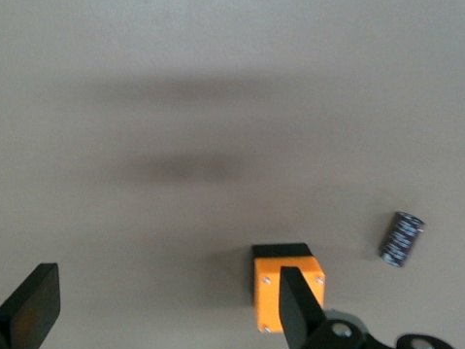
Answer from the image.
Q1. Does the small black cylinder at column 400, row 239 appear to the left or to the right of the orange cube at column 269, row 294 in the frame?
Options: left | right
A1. right

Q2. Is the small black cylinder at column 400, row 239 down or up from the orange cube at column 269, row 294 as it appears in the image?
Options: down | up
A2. up

